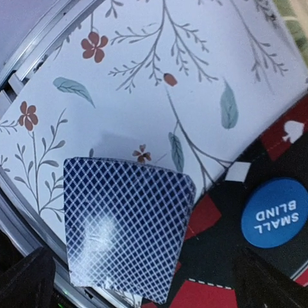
finger alignment to the deck at x=125, y=237 = 0.9 cm left; 0.2 cm up
gripper advance to level with the deck at x=125, y=237 = 1.5 cm
